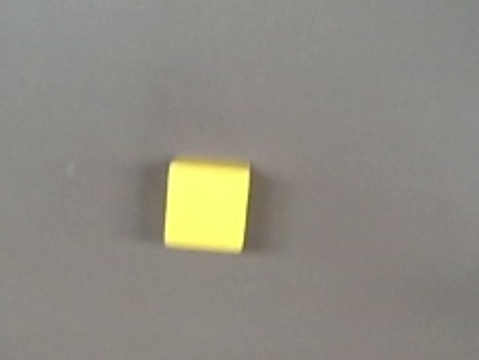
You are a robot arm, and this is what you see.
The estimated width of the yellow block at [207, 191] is 5.0 cm.
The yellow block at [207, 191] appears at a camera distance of 49.8 cm.
